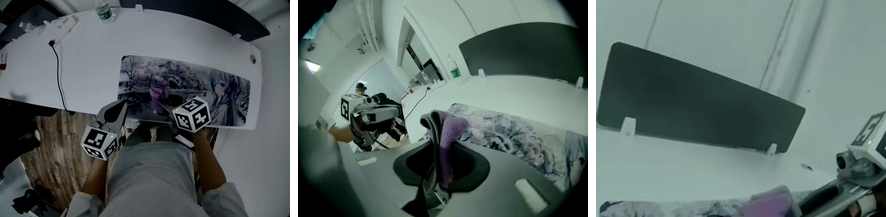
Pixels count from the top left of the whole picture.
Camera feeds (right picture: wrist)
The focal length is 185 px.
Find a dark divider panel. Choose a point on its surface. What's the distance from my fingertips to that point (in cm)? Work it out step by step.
Where the fingertips would meet: at (730, 213), depth ≈ 11.0 cm
Dark divider panel: at (696, 114), depth ≈ 59.6 cm
Forward = object depth − fingertip depth = 59.6 − 11.0 = 48.6 cm
Right of the fingertips ≈ -7.7 cm
Down from the fingertips ≈ -10.0 cm
Straight-line distance = √(forward² + right² + down²) = √(48.6² + (-7.7)² + (-10.0)²) = 50.2 cm
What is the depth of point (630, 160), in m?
0.41
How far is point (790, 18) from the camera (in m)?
0.70
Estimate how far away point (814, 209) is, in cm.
22.5
